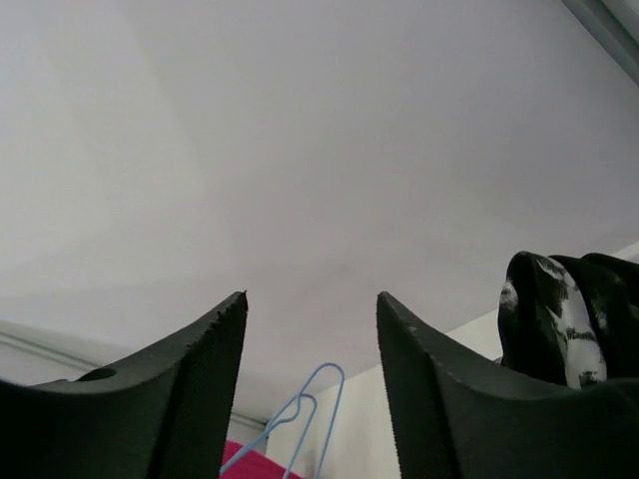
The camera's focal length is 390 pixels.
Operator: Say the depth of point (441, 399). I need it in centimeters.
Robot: Depth: 7.4 centimeters.
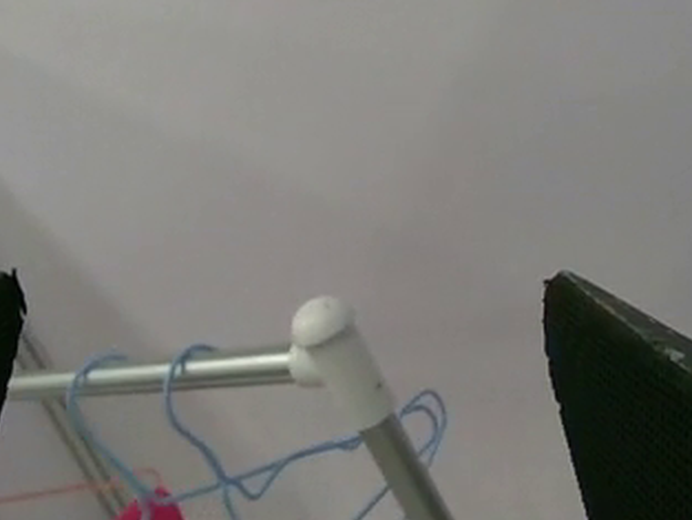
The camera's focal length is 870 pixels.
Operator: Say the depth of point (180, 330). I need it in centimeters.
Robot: Depth: 105.6 centimeters.
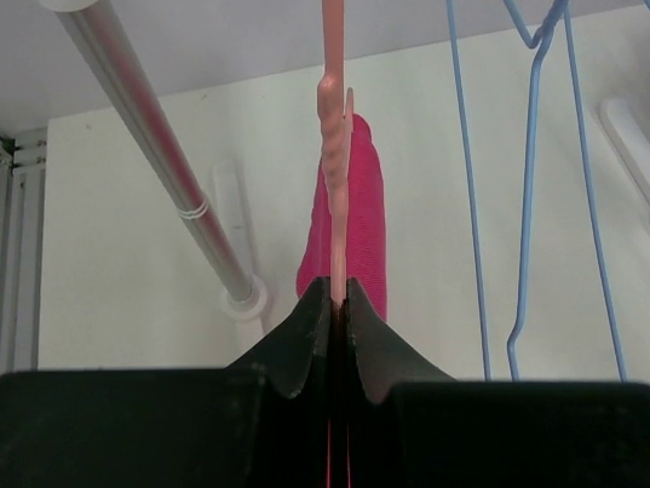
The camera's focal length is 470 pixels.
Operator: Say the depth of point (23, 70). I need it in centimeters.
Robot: Depth: 59.9 centimeters.
